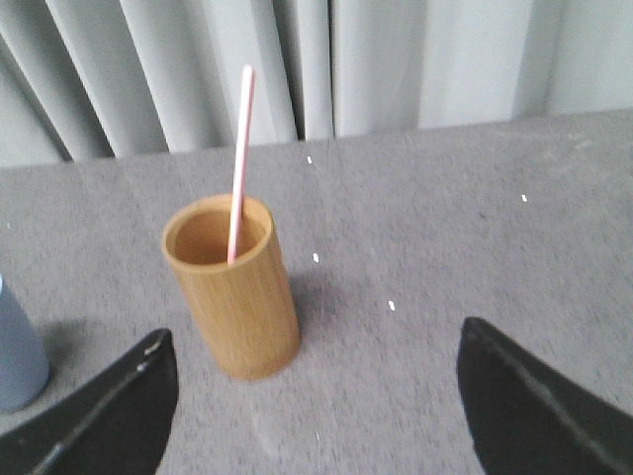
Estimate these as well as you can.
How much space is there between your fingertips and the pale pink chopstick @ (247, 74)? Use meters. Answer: About 0.267 m.
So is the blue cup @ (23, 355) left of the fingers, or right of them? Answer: My answer: left.
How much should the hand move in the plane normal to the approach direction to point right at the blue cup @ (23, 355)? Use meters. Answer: The in-plane displacement from the gripper axis to the blue cup @ (23, 355) amounts to 0.234 m to the left and 0.161 m down.
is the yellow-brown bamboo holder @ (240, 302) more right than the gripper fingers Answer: No
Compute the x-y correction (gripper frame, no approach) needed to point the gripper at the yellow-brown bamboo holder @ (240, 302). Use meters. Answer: You'd move 0.055 m to the left and 0.096 m down.
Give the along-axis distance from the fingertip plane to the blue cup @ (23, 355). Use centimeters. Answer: 22.8 cm along the approach axis.
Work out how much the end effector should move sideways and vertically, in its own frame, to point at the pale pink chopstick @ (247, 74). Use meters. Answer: The in-plane displacement from the gripper axis to the pale pink chopstick @ (247, 74) amounts to 0.051 m to the left and 0.050 m up.
